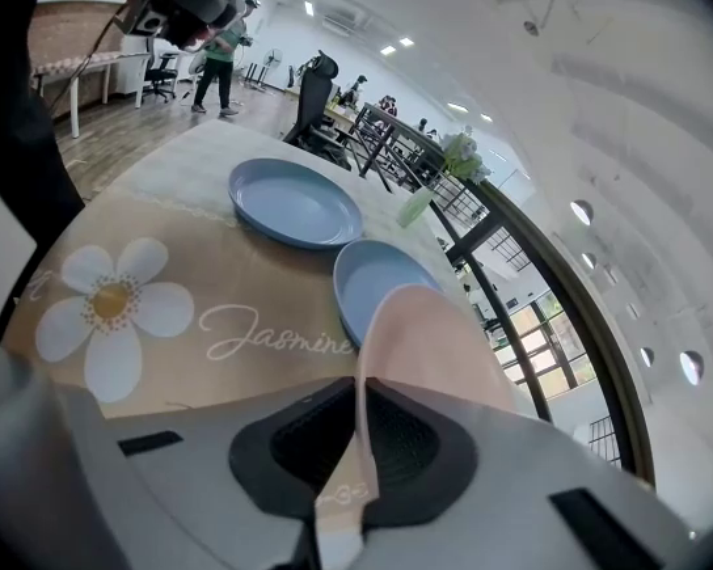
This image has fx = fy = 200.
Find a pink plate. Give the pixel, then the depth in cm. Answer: (425,342), 18.2 cm
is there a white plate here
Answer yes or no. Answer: no
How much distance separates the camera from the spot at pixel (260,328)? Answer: 19.6 cm
